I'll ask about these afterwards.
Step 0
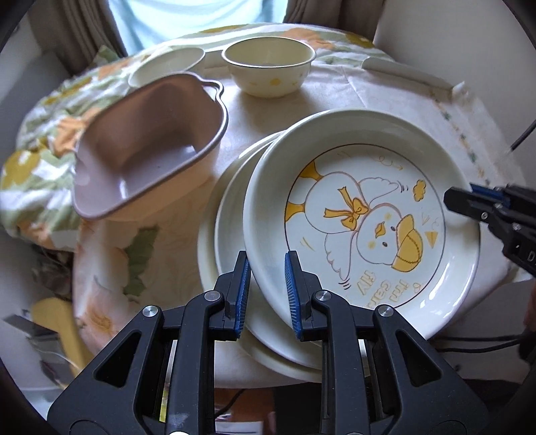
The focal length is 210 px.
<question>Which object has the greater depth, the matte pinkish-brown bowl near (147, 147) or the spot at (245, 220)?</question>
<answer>the matte pinkish-brown bowl near (147, 147)</answer>
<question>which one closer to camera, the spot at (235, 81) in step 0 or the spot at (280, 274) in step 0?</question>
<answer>the spot at (280, 274) in step 0</answer>
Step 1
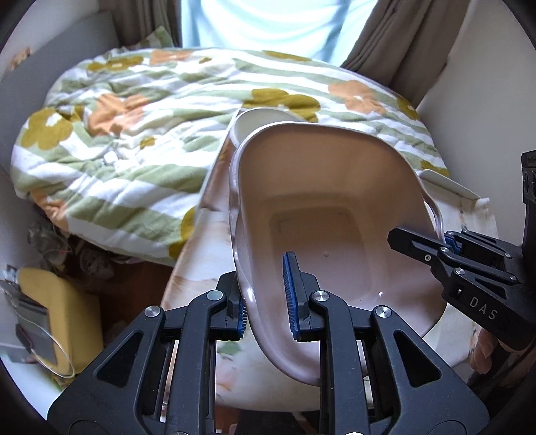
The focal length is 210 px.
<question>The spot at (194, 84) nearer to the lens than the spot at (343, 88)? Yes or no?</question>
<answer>yes</answer>
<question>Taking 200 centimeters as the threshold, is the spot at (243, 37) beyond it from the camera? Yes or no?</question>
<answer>no</answer>
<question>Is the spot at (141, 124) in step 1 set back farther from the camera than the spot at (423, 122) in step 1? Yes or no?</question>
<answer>no</answer>
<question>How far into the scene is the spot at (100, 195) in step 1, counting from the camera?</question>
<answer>roughly 38.8 centimeters</answer>
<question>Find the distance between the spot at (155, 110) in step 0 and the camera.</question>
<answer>roughly 18.2 centimeters</answer>
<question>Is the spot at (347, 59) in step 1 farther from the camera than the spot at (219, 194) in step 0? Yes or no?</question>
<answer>yes</answer>
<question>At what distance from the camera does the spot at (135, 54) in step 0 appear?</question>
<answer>roughly 66.6 centimeters</answer>
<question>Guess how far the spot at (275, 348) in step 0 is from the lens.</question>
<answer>roughly 8.9 centimeters</answer>
